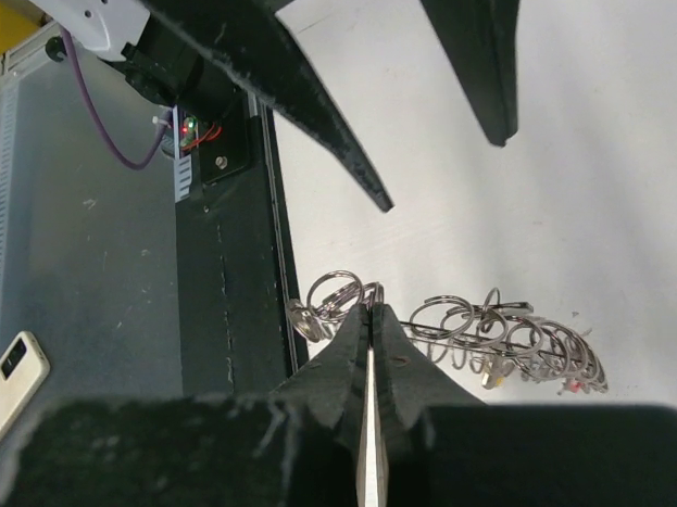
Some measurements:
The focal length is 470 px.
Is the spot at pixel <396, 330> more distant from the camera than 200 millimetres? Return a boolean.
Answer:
false
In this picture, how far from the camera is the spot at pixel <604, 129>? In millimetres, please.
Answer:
360 millimetres
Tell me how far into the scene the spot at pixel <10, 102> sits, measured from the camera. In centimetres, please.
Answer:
82.6 centimetres
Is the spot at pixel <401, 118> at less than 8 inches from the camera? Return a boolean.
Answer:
false
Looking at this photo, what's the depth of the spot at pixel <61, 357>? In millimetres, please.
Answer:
610 millimetres
